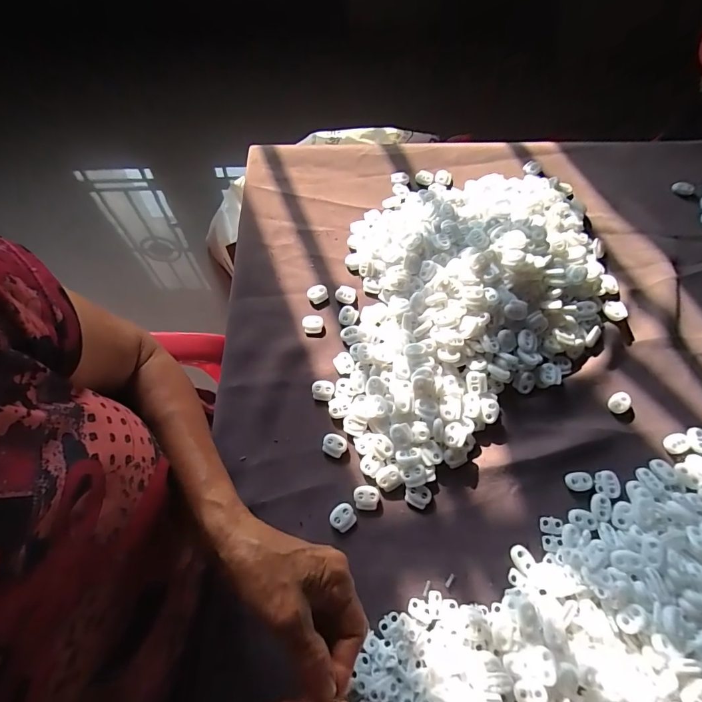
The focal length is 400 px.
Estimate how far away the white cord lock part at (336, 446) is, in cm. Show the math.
Endpoints: (322, 445), (348, 445)
Real size ≈ 2.5 cm
Size in pixels = 348 - 322 = 26 px
Depth = focal length * real size / size in pixels = 400 * 2.5 / 26 = 38.5 cm
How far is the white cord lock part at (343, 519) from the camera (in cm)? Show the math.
Endpoints: (332, 527), (353, 507)
Real size ≈ 2.5 cm
Size in pixels = sqrt((353 - 332)^2 + (527 - 507)^2) = 29 px
Depth = focal length * real size / size in pixels = 400 * 2.5 / 29 = 34.5 cm
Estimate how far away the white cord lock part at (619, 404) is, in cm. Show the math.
Endpoints: (607, 403), (632, 403)
Real size ≈ 2.4 cm
Size in pixels = 632 - 607 = 25 px
Depth = focal length * real size / size in pixels = 400 * 2.4 / 25 = 38.4 cm
